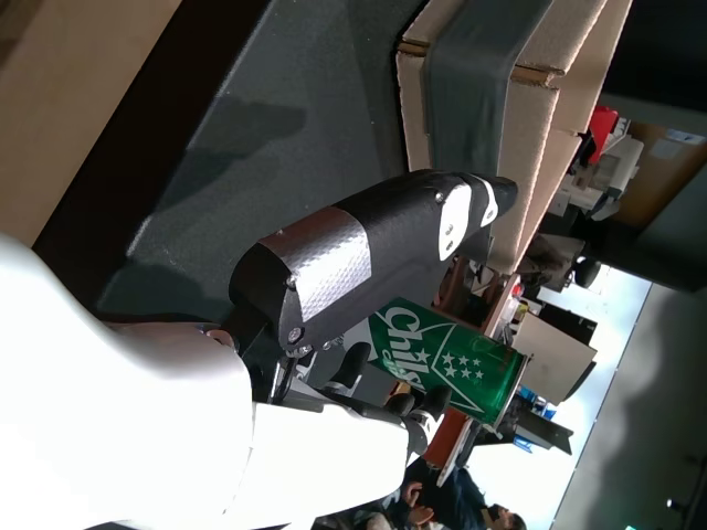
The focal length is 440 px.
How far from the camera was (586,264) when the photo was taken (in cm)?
339.3

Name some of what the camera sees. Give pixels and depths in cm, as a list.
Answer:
- can (442, 360): 26.7 cm

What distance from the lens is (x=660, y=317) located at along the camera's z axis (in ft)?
15.690

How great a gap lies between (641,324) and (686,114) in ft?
9.595

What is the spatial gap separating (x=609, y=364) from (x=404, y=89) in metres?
5.469

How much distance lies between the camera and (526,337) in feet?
6.403

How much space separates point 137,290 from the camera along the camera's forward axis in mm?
153

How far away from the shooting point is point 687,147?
12.117 feet

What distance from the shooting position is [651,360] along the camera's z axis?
473.5 centimetres

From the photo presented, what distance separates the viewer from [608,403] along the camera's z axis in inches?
186.29

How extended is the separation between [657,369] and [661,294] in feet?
2.730

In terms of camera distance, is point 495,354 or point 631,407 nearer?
point 495,354

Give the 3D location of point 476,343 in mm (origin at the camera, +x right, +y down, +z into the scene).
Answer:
(74, 47, 268)

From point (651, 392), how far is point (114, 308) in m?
5.752

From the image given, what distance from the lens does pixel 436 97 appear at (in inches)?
9.82

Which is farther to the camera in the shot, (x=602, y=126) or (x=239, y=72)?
(x=602, y=126)

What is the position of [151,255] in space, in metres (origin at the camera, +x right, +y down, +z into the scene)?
(-0.072, -0.004, 0.152)

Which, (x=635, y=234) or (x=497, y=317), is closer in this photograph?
(x=497, y=317)
